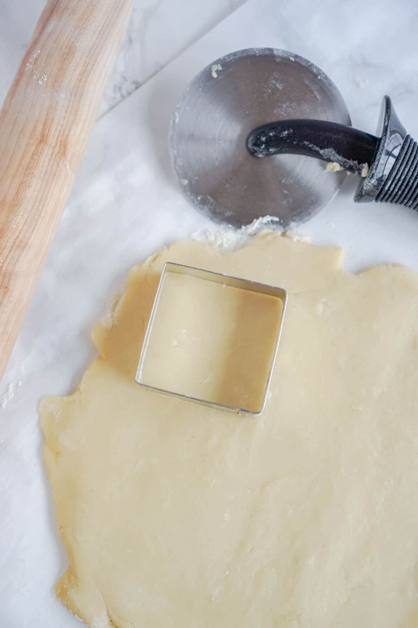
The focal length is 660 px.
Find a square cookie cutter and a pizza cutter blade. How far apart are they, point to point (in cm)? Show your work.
Square cookie cutter: pixel (225, 282), depth: about 35.8 cm
Pizza cutter blade: pixel (229, 131), depth: about 37.2 cm
Gap in the image plane: about 8.6 cm
Depth gap = 37.2 - 35.8 = 1.4 cm
Distance = sqrt(gap in the image plane^2 + depth gap^2) = sqrt(8.6^2 + 1.4^2) = 8.7 cm
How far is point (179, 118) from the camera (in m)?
0.37
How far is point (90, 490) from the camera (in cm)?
35.4
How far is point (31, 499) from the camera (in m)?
0.37
